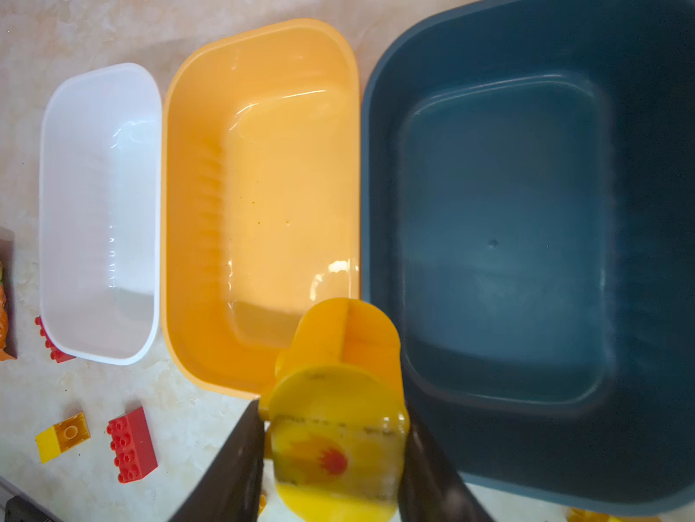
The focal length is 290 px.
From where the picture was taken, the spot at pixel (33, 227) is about 38cm away.
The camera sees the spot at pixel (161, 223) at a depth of 22cm.
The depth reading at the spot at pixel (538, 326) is 21cm.
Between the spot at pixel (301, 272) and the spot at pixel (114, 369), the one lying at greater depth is the spot at pixel (114, 369).
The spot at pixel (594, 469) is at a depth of 17cm.
